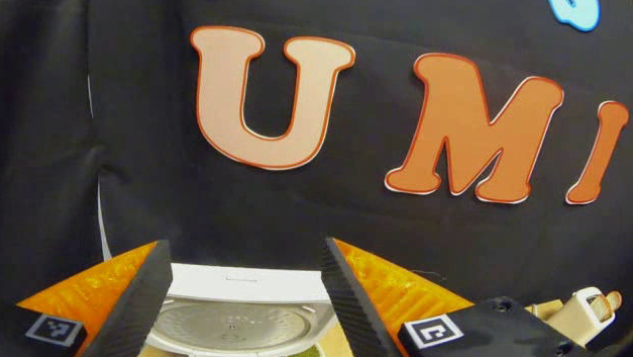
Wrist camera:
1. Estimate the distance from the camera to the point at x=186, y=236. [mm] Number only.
831
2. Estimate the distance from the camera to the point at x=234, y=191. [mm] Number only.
720
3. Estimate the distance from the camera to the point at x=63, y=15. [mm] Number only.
444
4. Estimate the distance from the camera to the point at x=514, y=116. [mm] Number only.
563
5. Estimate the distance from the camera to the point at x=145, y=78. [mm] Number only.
621
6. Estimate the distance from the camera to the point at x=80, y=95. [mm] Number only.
581
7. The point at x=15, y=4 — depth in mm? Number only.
309
